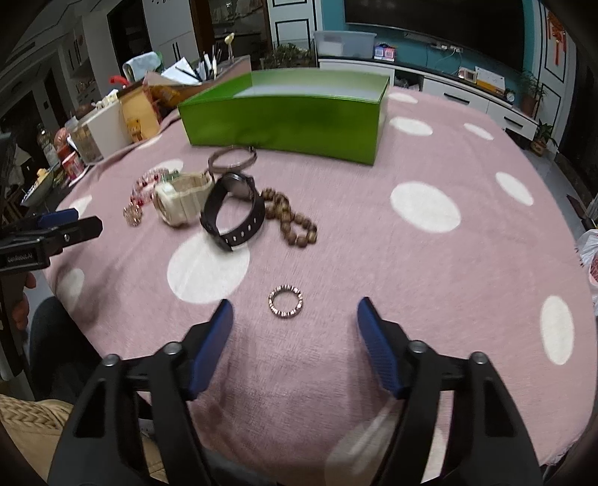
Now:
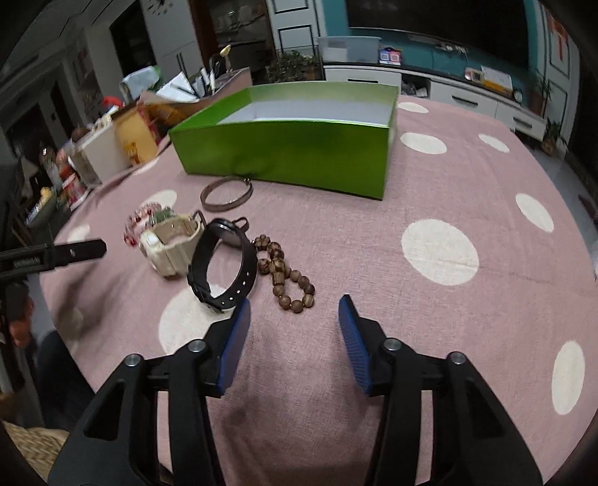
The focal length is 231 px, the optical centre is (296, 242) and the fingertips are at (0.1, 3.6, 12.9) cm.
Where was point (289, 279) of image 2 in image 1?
[293, 221]
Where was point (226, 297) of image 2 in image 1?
[238, 231]
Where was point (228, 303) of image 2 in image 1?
[239, 238]
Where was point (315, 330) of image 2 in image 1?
[318, 261]
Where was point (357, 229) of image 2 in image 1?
[352, 187]
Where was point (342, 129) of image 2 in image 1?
[338, 104]
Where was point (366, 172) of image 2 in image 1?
[359, 142]
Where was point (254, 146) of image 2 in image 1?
[260, 117]
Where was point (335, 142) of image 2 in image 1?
[333, 114]
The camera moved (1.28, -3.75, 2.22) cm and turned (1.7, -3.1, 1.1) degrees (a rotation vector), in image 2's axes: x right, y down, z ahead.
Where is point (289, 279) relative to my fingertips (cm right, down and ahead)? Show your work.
Same point in image 1: (293, 221)
Lens distortion: small
With the camera's turn undone = (293, 221) rotated by (-1.7, 3.1, -1.1) degrees = (305, 228)
Parallax in y = 228 − 279 = -51 px
Pixels from centre = 228 − 242 = -14 px
Depth = (focal length × move down − pixels from centre × move ahead) ÷ parallax = (231 × (-3.75) − (-14) × 2.22) ÷ (-51) = (-866.25 − (-31.08)) ÷ (-51) = -835.17 ÷ (-51) = 16.4 cm
Right of the camera = (x − centre x) × depth ÷ focal length = (289 − 296) × 16.4 ÷ 231 = -0.5 cm
Down from the camera = (y − centre y) × depth ÷ focal length = (279 − 242) × 16.4 ÷ 231 = 2.6 cm
From the fingertips = (right, down, depth) − fingertips = (-0.5, 2.6, 16.4) − (0.1, 3.6, 12.9) = (-0.6, -1.0, 3.5) cm
Between the fingers? no
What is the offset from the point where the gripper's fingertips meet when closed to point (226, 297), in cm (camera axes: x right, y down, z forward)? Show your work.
Same point in image 1: (238, 231)
Lens distortion: small
With the camera's turn undone = (238, 231) rotated by (-1.7, 3.1, -1.1) degrees = (251, 239)
Parallax in y = 239 − 297 = -58 px
Pixels from centre = 239 − 242 = -3 px
Depth = (focal length × move down − pixels from centre × move ahead) ÷ parallax = (231 × (-3.75) − (-3) × 2.22) ÷ (-58) = (-866.25 − (-6.66)) ÷ (-58) = -859.59 ÷ (-58) = 14.8 cm
Right of the camera ≈ -4.7 cm
Down from the camera ≈ 3.7 cm
From the fingertips = (right, down, depth) − fingertips = (-4.7, 3.7, 14.8) − (0.1, 3.6, 12.9) = (-4.8, 0.1, 1.9) cm
Between the fingers? no
